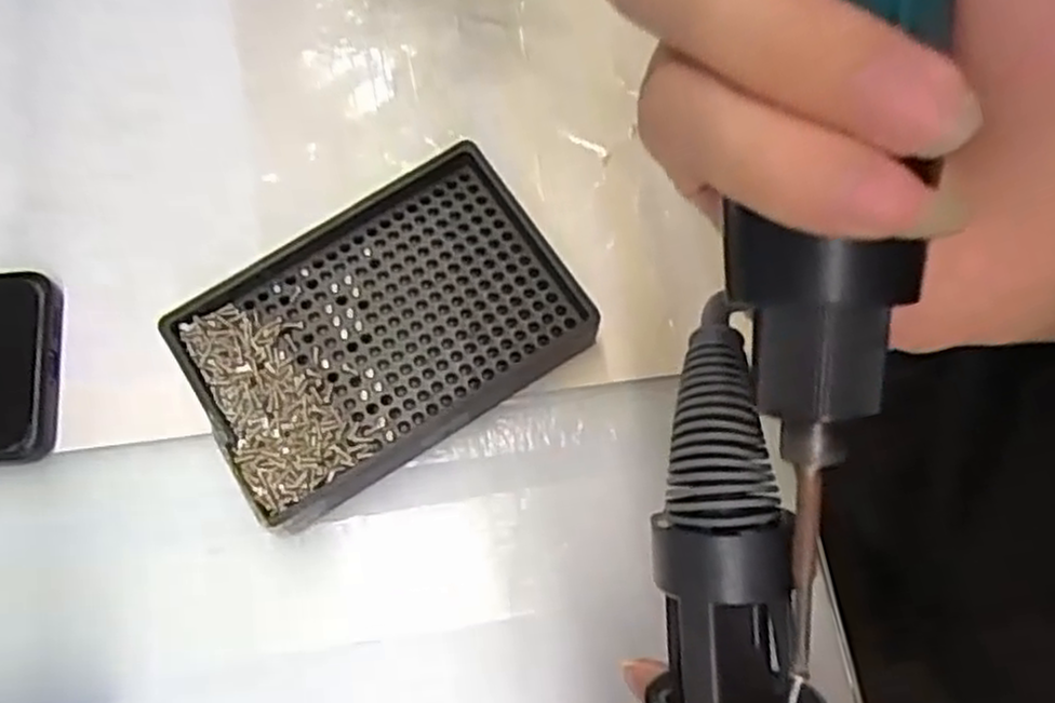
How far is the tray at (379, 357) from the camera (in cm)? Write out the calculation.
Endpoints: (212, 433), (543, 235)
Physical size ~ 14.4 cm
Apparent size = sqrt((543 - 212)**2 + (433 - 235)**2) = 386 px
Focal length ~ 820 px
Distance from the camera = focal length * physical size / apparent size = 820 * 14.4 / 386 = 30.6 cm
